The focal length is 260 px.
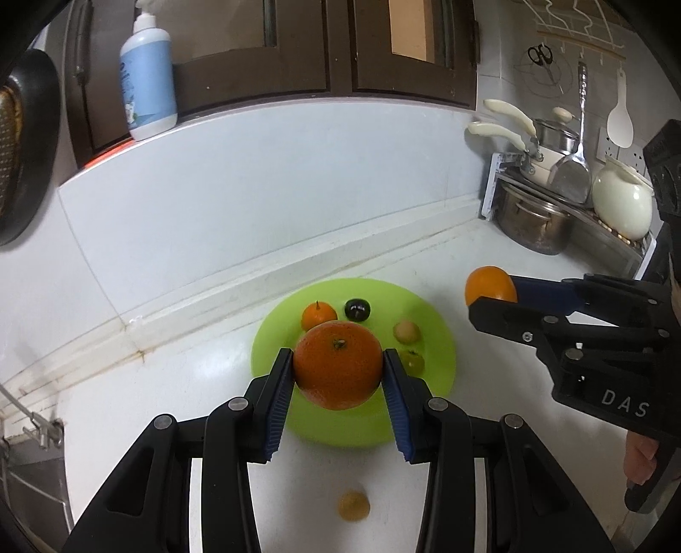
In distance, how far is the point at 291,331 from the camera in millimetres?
292

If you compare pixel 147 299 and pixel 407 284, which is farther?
pixel 407 284

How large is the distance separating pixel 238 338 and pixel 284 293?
0.304 ft

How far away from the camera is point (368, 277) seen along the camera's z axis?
1.249ft

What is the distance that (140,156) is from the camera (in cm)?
18.0

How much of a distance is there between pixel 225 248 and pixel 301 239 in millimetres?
104

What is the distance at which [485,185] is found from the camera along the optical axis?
0.511 metres

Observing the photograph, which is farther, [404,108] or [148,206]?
[404,108]

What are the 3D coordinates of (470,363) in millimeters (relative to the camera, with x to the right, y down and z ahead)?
(149, 84, 258)

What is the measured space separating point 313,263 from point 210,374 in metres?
0.200

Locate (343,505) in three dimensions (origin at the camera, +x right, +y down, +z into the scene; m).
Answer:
(0.004, 0.164, 0.146)

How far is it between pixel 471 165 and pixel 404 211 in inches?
8.13

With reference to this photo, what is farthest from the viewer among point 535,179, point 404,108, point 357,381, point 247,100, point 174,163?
point 535,179

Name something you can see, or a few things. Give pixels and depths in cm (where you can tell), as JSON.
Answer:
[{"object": "small yellow-orange fruit", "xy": [353, 505], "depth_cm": 14.4}, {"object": "small mandarin", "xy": [318, 314], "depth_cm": 28.0}, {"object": "tan fruit", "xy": [406, 331], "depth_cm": 27.0}, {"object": "soap bottle", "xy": [149, 72]}, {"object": "green plate", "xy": [438, 352], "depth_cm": 25.7}, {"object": "rack", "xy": [491, 187], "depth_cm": 46.3}]

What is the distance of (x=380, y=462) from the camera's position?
0.187 metres

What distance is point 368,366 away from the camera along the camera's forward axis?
9.9 centimetres

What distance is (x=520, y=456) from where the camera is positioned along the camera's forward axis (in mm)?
47

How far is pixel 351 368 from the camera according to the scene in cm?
9.6
